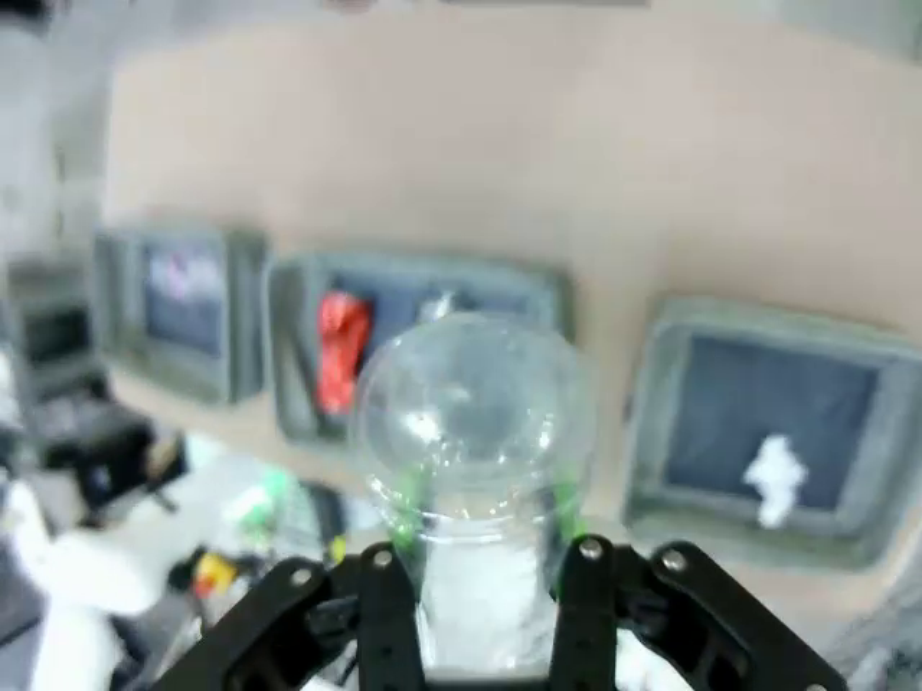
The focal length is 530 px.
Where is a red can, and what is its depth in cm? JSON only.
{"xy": [339, 347], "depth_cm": 53.8}
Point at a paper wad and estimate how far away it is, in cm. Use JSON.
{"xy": [774, 477], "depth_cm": 42.2}
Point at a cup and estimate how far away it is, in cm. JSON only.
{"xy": [476, 418], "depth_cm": 10.8}
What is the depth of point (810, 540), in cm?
42.9
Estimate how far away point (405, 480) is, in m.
0.10
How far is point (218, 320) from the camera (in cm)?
64.7
